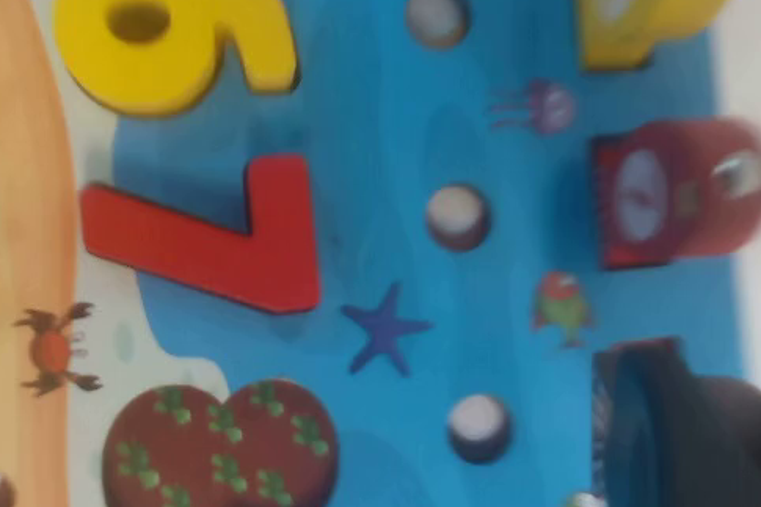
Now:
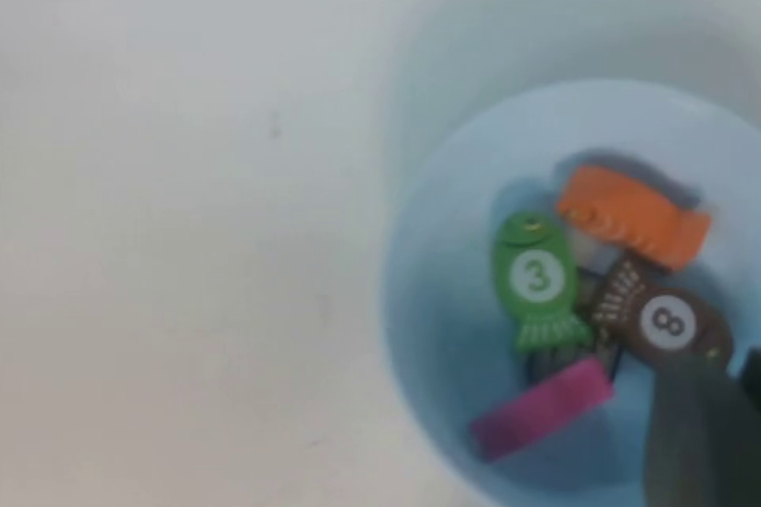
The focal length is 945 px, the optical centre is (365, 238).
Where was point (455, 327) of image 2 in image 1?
out of view
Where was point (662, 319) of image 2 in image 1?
out of view
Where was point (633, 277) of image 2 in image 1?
out of view
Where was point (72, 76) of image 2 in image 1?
out of view
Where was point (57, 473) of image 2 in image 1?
out of view
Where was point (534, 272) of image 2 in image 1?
out of view
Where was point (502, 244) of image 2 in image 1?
out of view
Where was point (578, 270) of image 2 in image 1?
out of view
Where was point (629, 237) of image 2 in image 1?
out of view
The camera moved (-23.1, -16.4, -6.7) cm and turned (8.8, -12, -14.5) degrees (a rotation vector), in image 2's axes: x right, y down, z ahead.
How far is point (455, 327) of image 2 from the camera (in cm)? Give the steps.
Match in image 1: out of view, so can't triangulate
Estimated depth ≈ 29.0 cm
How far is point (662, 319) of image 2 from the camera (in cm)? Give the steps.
Match in image 1: out of view, so can't triangulate
Estimated depth ≈ 28.3 cm
